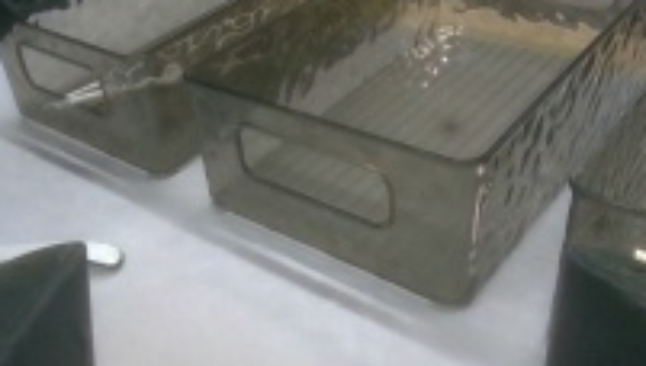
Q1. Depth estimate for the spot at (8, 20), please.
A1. Its depth is about 34.9cm.

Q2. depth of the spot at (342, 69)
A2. Roughly 44.4cm from the viewpoint.

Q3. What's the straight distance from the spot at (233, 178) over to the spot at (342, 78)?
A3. My estimate is 13.0cm.

